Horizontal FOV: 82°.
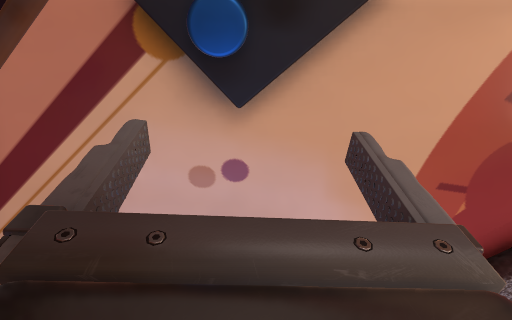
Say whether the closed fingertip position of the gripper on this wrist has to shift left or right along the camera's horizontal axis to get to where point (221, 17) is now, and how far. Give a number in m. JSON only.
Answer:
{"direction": "left", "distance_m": 0.021}

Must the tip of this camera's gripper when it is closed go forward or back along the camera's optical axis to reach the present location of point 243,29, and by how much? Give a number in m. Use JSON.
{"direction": "forward", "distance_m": 0.044}

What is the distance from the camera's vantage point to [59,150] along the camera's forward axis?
30.9cm

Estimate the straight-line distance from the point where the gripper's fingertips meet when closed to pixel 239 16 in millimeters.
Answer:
98

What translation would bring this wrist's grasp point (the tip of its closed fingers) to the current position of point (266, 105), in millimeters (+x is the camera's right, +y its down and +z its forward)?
(13, -43, 124)

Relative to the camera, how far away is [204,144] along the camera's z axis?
30.9cm

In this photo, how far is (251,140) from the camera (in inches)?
12.12

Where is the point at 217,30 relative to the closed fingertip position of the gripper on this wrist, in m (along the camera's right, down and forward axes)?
(-0.024, -0.081, 0.043)

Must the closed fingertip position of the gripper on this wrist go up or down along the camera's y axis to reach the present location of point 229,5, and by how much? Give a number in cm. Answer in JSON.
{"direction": "up", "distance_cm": 9.5}

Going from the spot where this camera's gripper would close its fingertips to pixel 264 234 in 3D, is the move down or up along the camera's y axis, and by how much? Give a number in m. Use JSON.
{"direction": "down", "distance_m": 0.029}

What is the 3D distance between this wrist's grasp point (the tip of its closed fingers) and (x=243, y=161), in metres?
0.159

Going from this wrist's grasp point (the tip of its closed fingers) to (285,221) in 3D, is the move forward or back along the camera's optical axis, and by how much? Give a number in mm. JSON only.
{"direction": "back", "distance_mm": 86}

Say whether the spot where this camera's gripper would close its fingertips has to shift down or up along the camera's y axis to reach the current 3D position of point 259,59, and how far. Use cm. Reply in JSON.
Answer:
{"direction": "up", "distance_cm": 7.4}

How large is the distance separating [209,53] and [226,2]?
3.6cm

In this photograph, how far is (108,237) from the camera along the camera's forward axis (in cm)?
6.9

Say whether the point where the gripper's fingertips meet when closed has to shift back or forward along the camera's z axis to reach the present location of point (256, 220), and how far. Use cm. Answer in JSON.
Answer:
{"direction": "back", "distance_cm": 8.7}

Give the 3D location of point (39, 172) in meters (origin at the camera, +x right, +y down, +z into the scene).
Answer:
(-0.239, 0.014, 0.323)

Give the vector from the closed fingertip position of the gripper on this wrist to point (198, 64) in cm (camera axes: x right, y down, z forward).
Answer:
(-4.6, -7.0, 8.3)

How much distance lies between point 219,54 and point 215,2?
0.111 ft

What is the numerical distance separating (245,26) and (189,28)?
0.130 ft
